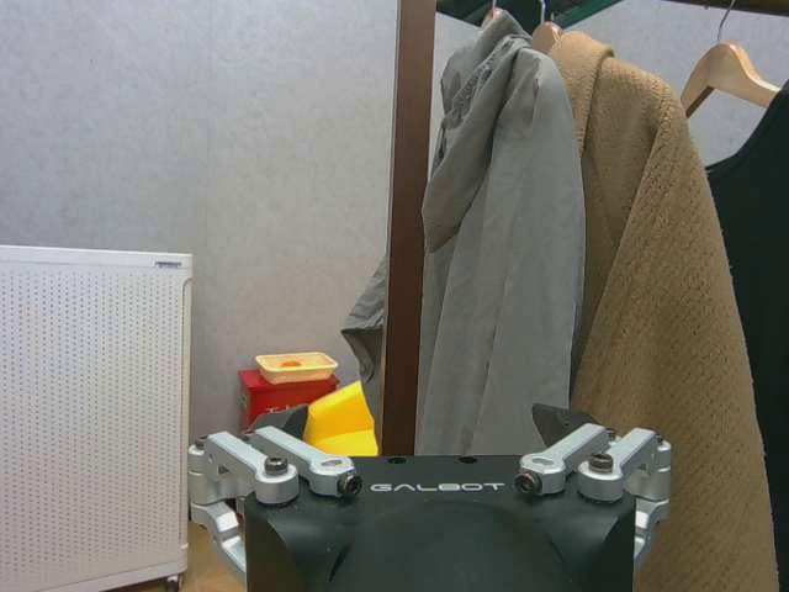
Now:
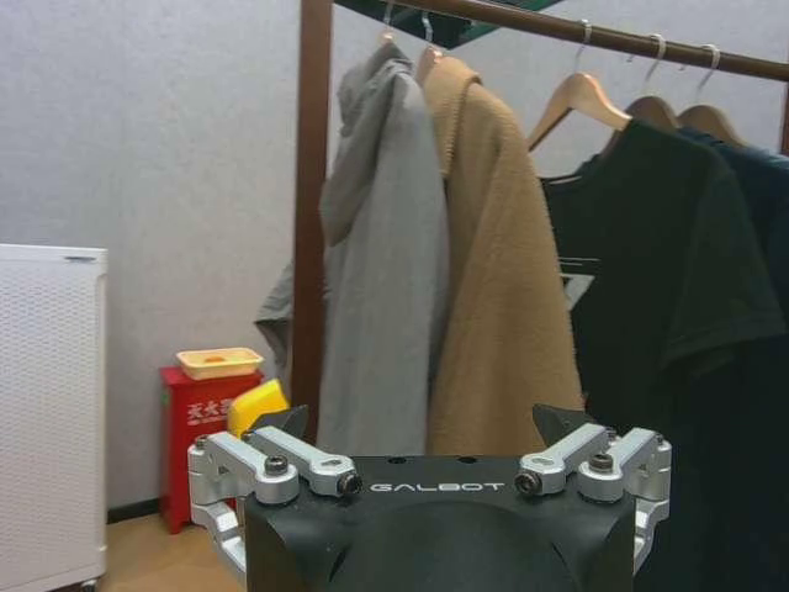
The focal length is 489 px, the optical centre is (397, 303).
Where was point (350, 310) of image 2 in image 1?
[457, 324]
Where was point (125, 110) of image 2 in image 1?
[211, 120]
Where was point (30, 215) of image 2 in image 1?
[125, 222]
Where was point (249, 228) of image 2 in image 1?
[326, 233]
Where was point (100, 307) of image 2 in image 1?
[186, 311]
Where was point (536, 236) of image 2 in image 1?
[704, 238]
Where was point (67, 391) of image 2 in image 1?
[155, 392]
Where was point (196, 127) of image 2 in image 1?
[277, 134]
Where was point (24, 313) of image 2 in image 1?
[118, 316]
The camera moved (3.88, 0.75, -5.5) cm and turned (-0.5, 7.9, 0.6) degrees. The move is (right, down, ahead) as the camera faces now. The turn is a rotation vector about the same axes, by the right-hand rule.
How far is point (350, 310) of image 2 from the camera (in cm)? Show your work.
Match in image 1: (457, 324)
Lens distortion: small
With the camera's turn undone = (457, 324) rotated by (0.5, -7.9, -0.6) degrees = (389, 319)
Parallax in x = 389 - 350 = 39 px
Pixels from centre = 389 - 397 = -8 px
Depth = (focal length * move right - pixels from centre * move ahead) / parallax = (489 * 3.88 - (-8) * (-5.5)) / 39 = (1897.32 - 44) / 39 = 1853.32 / 39 = 47.5 cm
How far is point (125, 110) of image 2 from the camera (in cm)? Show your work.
Match in image 1: (211, 120)
Lens distortion: small
With the camera's turn undone = (211, 120) rotated by (0.5, -7.9, -0.6) degrees = (126, 105)
Parallax in y = 105 - 110 = -5 px, too small to triangulate
Depth ≈ 169.3 cm
